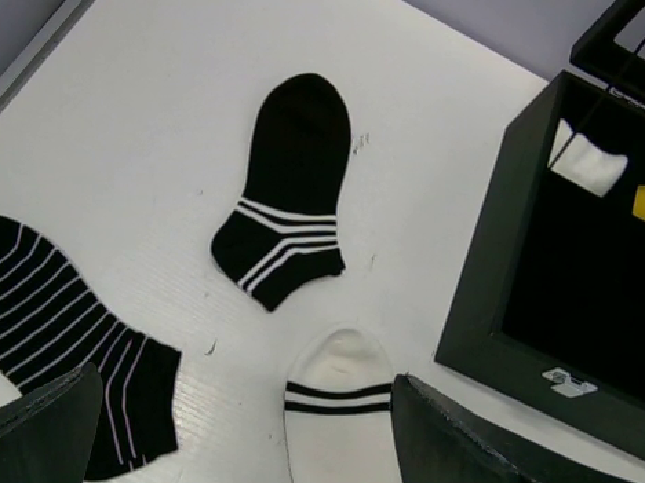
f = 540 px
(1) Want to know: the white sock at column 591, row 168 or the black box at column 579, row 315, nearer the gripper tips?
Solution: the black box
